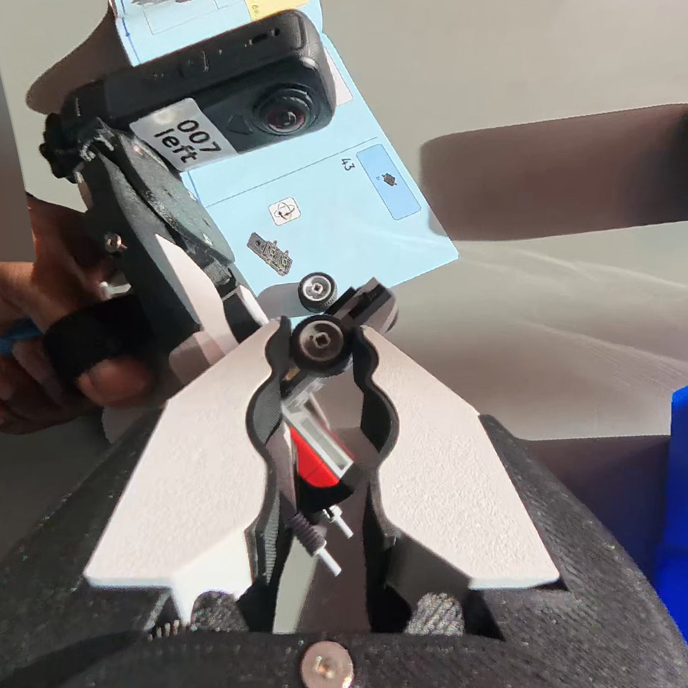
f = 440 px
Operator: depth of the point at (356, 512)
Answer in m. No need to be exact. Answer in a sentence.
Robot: In this image, the depth of the point at (356, 512) is roughly 0.20m.
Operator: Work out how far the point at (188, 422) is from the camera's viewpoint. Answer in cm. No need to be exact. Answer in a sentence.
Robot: The z-distance from the camera to the point at (188, 422) is 9cm.
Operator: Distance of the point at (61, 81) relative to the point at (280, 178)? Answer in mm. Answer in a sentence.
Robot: As the crow flies, the point at (280, 178) to the point at (61, 81) is 189mm.
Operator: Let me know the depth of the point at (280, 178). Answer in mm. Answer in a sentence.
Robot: Looking through the camera, the point at (280, 178) is about 271mm away.
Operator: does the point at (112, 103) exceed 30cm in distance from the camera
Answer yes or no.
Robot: No
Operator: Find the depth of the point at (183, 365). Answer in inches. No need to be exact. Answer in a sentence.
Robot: The camera sees the point at (183, 365) at a depth of 5in.
